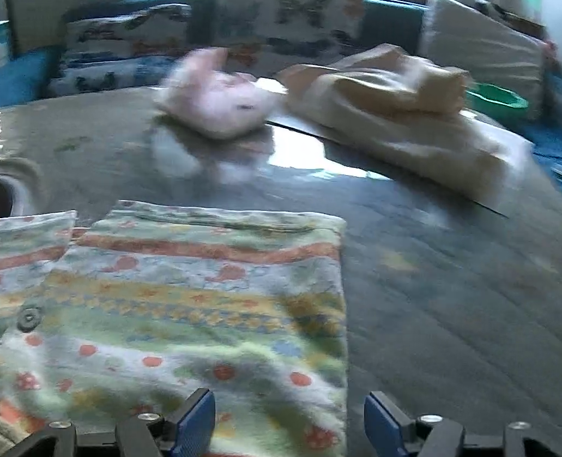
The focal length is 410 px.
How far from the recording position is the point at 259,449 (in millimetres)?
143

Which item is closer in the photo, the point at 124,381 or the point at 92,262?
the point at 124,381

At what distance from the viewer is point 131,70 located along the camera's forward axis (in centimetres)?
151.1

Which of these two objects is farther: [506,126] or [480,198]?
[506,126]

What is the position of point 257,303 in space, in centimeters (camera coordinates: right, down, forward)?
(-1.3, 3.9, 21.1)

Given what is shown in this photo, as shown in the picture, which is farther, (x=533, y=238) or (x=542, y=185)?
(x=542, y=185)

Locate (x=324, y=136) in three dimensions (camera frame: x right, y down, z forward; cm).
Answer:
(4.0, -8.9, 37.8)

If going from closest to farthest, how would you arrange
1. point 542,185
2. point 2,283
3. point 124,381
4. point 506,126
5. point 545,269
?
point 124,381
point 2,283
point 545,269
point 542,185
point 506,126

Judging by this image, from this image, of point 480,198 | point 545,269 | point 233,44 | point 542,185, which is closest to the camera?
point 545,269

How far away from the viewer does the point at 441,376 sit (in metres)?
0.177

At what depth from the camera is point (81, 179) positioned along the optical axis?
0.318 meters

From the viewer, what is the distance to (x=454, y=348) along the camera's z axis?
0.625ft

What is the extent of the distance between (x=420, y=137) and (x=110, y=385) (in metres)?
0.314

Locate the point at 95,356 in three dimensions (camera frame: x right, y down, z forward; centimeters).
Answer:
(-9.1, 5.9, 17.5)

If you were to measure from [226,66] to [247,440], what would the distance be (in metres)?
1.670

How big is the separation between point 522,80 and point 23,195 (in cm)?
184.0

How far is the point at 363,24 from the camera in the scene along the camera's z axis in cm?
160.5

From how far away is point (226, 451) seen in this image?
0.141 m

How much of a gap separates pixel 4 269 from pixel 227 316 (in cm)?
16.2

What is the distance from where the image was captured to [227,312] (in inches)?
8.09

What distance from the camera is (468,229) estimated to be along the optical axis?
0.274 meters

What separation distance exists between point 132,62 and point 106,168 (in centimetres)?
146.1

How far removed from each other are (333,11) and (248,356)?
1.693 m
